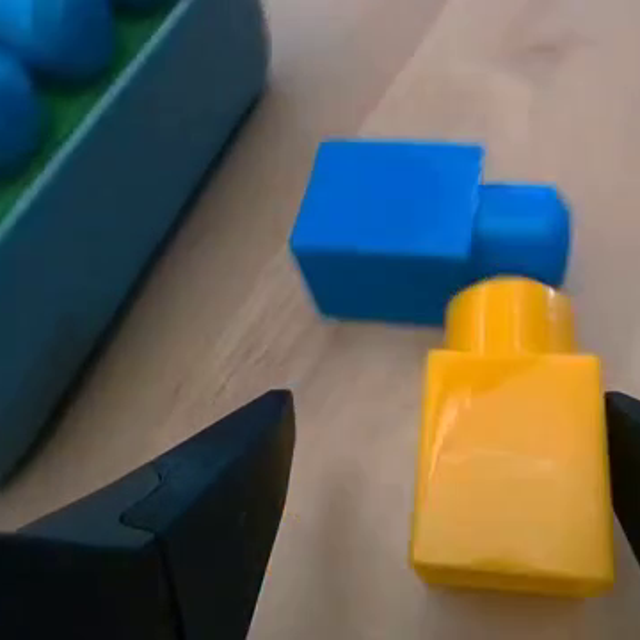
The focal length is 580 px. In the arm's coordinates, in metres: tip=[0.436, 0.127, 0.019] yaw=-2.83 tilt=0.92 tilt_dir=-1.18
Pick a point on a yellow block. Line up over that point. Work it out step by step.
Yellow block: at (511, 463)
Spot straight below the gripper: (443, 426)
Error right in the image ≈ 0.011 m
Error up in the image ≈ -0.012 m
Image right, in the arm's axes = (cos(yaw), sin(yaw)) = (cos(-2.83), sin(-2.83)) = (-0.952, -0.307)
Image up, in the arm's axes = (-sin(yaw), cos(yaw)) = (0.307, -0.952)
Move = error right * image right + error up * image up = 0.011 * (-0.952, -0.307) + (-0.012) * (0.307, -0.952) = (-0.014, 0.008) m
Target = tip + move = (0.436, 0.127) + (-0.014, 0.008) = (0.422, 0.135) m
Distance to move = sqrt((-0.014)^2 + 0.008^2) = 0.016 m
Already lined up (within 0.02 m)? 0.016 < 0.02, so yes
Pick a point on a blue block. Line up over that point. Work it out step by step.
Blue block: at (390, 232)
Spot straight below the gripper: (443, 426)
Error right in the image ≈ -0.009 m
Error up in the image ≈ 0.038 m
Image right, in the arm's axes = (cos(yaw), sin(yaw)) = (cos(-2.83), sin(-2.83)) = (-0.952, -0.307)
Image up, in the arm's axes = (-sin(yaw), cos(yaw)) = (0.307, -0.952)
Move = error right * image right + error up * image up = -0.009 * (-0.952, -0.307) + 0.038 * (0.307, -0.952) = (0.020, -0.033) m
Target = tip + move = (0.436, 0.127) + (0.020, -0.033) = (0.456, 0.094) m
Distance to move = sqrt(0.020^2 + (-0.033)^2) = 0.039 m
Already lined up (within 0.02 m)? 0.039 >= 0.02, so no
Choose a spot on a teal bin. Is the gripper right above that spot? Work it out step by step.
Teal bin: at (84, 232)
Spot straight below the gripper: (443, 426)
Error right in the image ≈ -0.077 m
Error up in the image ≈ 0.043 m
Image right, in the arm's axes = (cos(yaw), sin(yaw)) = (cos(-2.83), sin(-2.83)) = (-0.952, -0.307)
Image up, in the arm's axes = (-sin(yaw), cos(yaw)) = (0.307, -0.952)
Move = error right * image right + error up * image up = -0.077 * (-0.952, -0.307) + 0.043 * (0.307, -0.952) = (0.087, -0.017) m
Target = tip + move = (0.436, 0.127) + (0.087, -0.017) = (0.523, 0.110) m
Distance to move = sqrt(0.087^2 + (-0.017)^2) = 0.089 m
Lined up (within 0.02 m)? 0.089 >= 0.02, so no
